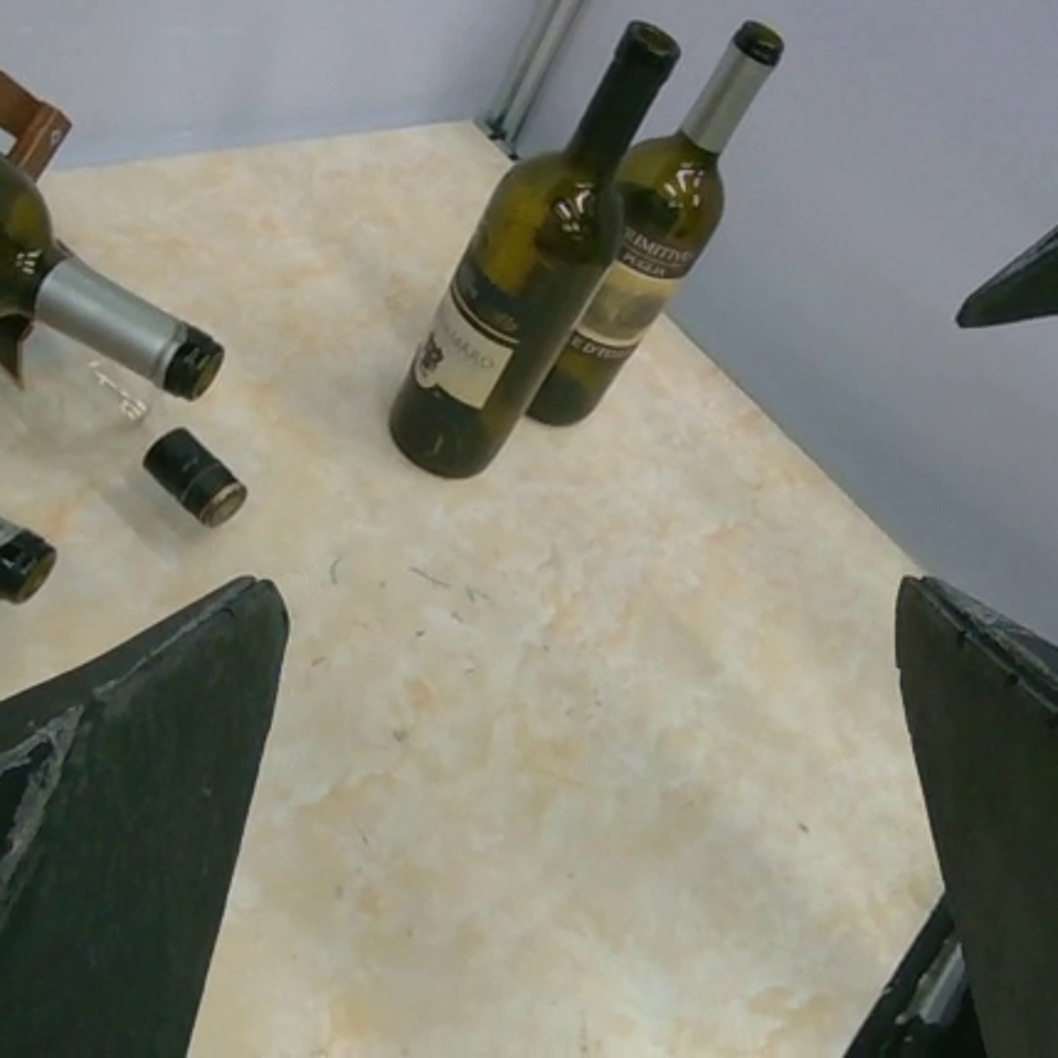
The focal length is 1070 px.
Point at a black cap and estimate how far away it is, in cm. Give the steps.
Location: (186, 467)
Endpoints: (156, 440), (231, 515)
Span in pixels = sqrt((231 - 156)**2 + (515 - 440)**2) = 106 px
True span ~ 5.4 cm
Depth = focal length * true span / span in pixels = 1070 * 5.4 / 106 = 54.5 cm
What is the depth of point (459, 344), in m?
0.601
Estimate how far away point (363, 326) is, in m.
0.730
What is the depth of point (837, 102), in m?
0.837
